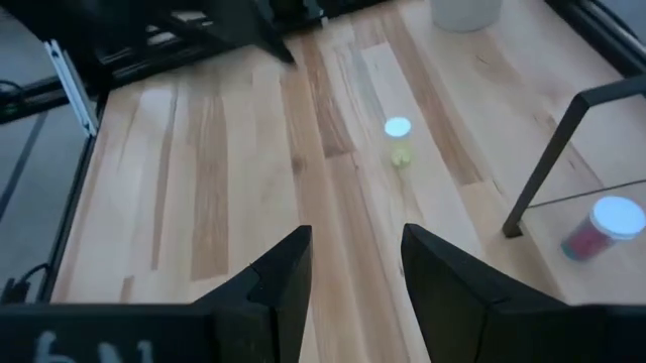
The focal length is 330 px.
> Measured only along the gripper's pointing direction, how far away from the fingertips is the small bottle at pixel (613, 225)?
About 0.08 metres
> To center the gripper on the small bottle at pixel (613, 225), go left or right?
Right
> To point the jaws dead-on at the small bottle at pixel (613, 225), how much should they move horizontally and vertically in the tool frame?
0.17 metres to the right, 0.04 metres down
